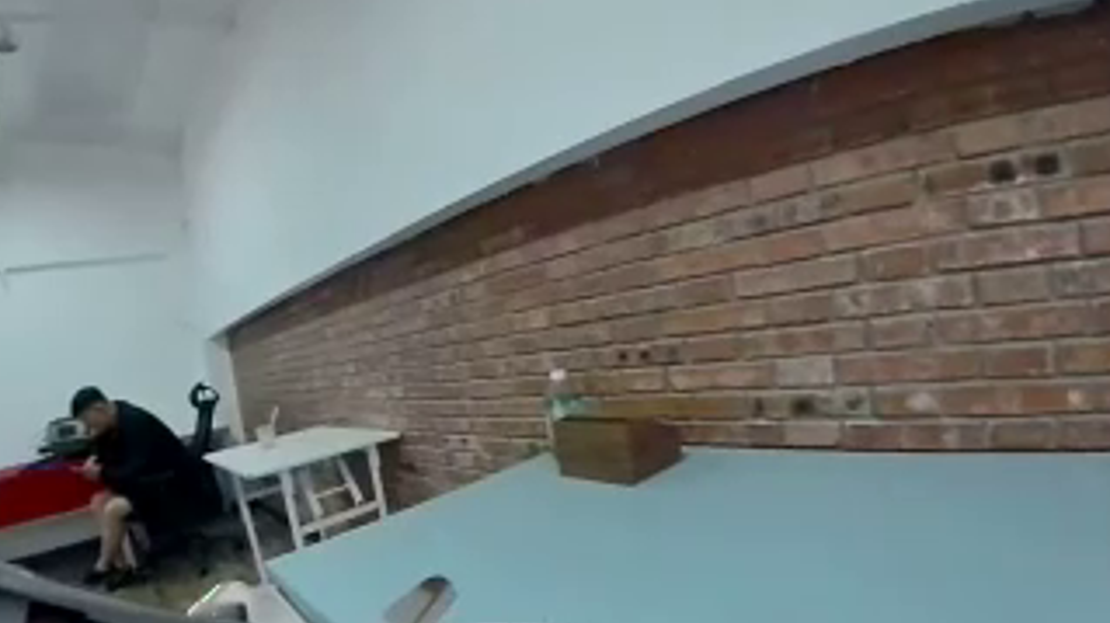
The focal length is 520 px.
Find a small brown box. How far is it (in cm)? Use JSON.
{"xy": [621, 450], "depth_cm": 91.0}
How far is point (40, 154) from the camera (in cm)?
297.8
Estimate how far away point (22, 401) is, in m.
2.971
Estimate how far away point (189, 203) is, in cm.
361.9
